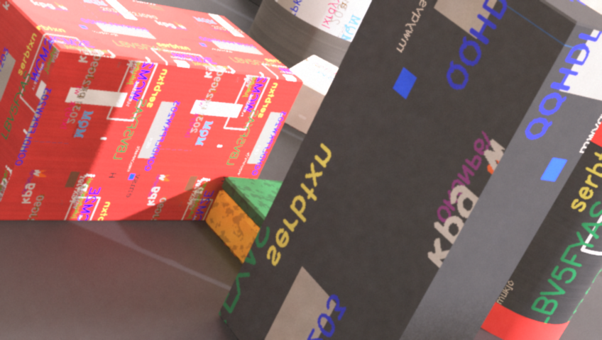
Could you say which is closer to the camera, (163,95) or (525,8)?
(525,8)

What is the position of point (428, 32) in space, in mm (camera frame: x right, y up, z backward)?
(43, 46, -395)

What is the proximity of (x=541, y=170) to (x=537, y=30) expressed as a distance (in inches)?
1.89

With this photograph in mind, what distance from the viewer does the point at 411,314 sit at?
15.29 inches

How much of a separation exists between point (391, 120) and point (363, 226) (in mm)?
38

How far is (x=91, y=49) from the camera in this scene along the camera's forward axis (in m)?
0.440

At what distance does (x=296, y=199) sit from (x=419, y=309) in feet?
0.236

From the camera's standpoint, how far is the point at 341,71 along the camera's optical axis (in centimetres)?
42.4

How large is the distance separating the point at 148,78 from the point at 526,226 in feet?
0.526

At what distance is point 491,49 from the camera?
1.226 feet

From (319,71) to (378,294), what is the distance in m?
0.339

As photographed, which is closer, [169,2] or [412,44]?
[412,44]

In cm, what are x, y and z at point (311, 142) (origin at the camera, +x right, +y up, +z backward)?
(0.4, 1.0, -43.3)

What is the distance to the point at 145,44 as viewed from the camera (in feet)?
1.550

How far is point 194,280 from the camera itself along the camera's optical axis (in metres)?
0.481

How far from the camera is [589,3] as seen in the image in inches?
156.17

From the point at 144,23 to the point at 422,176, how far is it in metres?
0.163

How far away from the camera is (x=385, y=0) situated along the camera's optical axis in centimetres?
41.1

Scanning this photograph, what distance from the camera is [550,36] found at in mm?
357

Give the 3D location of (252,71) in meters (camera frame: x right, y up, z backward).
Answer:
(-0.021, 0.042, -0.502)

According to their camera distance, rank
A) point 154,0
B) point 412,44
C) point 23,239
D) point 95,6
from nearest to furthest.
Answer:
point 412,44, point 23,239, point 95,6, point 154,0

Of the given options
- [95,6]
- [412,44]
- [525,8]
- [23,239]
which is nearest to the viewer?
[525,8]
